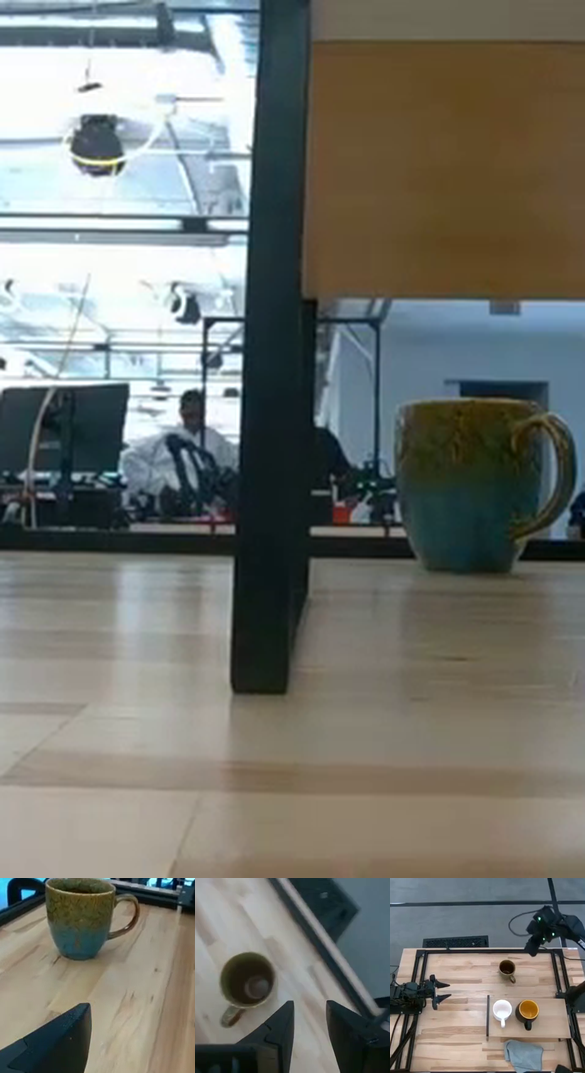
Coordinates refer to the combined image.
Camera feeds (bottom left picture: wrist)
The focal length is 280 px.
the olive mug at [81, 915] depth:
0.403 m
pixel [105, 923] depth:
0.429 m
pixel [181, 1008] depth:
0.373 m
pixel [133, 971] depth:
0.448 m
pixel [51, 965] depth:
0.446 m
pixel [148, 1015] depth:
0.358 m
